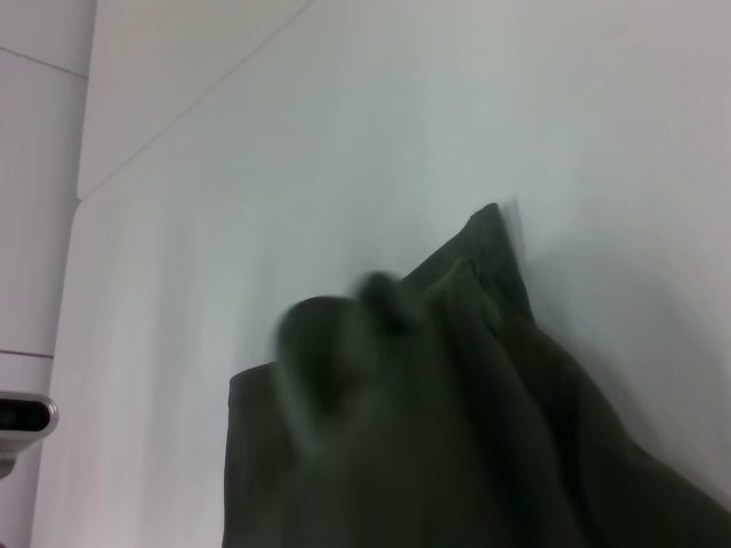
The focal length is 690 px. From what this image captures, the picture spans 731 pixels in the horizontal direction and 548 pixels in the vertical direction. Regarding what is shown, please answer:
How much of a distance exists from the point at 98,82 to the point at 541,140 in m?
0.781

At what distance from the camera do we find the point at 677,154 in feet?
0.853

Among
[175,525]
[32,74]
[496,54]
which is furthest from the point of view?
[32,74]

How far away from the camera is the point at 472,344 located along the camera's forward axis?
0.278 metres

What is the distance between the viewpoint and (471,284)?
0.989ft

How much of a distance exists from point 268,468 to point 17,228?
0.692m

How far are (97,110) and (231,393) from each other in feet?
2.053

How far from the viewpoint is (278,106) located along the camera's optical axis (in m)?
0.516

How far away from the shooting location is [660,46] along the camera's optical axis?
0.900ft

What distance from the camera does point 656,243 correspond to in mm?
260

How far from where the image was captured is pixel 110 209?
2.633 ft

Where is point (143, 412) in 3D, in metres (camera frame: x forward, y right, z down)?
(0.615, -0.202, 0.121)

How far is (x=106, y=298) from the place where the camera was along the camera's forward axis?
760 millimetres

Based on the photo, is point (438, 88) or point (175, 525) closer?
point (438, 88)

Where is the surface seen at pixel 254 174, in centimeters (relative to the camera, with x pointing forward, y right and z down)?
(52.7, -9.0, -7.7)

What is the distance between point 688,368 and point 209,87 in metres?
0.506

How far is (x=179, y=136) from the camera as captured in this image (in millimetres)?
665

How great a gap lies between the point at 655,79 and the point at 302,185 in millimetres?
251

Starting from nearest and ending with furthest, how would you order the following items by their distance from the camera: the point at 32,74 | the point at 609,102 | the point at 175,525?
the point at 609,102
the point at 175,525
the point at 32,74

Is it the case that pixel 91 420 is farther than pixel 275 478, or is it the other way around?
pixel 91 420

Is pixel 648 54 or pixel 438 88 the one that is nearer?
pixel 648 54

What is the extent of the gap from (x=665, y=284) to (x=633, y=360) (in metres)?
0.030

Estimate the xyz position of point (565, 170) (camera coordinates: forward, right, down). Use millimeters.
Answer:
(299, 83, -45)
